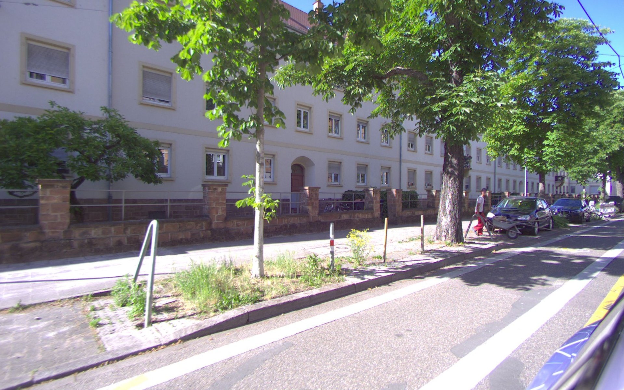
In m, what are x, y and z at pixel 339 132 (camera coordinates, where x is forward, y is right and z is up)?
(21.11, 2.08, 3.71)

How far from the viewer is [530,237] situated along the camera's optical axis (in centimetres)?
1132

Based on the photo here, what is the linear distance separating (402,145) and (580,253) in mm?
17864

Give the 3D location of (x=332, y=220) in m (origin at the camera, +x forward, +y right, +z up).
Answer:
(11.94, 0.93, -1.06)

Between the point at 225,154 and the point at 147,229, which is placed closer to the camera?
the point at 147,229

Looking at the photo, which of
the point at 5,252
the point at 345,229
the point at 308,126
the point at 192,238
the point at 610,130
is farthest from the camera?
the point at 610,130

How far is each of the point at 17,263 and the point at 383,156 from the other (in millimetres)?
21192

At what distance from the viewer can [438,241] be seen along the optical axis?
29.5 feet

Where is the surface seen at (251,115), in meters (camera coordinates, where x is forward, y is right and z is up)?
(5.11, -0.89, 1.16)

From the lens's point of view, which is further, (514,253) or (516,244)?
(516,244)

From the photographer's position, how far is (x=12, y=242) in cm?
627

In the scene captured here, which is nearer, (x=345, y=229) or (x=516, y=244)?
(x=516, y=244)

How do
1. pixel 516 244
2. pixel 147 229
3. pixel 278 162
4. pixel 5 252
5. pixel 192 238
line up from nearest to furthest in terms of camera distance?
pixel 5 252 → pixel 147 229 → pixel 192 238 → pixel 516 244 → pixel 278 162

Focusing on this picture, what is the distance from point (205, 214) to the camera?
9.18m

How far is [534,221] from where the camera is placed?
40.5ft

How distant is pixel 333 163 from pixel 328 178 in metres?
1.23

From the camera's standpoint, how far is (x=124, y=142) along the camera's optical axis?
9188 mm

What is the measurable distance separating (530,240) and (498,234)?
45.6 inches

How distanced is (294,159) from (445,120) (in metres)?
11.0

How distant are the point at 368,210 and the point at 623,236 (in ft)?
30.6

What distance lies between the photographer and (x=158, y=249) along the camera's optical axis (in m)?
7.73

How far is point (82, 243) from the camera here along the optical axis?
6975 mm

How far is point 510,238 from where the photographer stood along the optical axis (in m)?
10.9
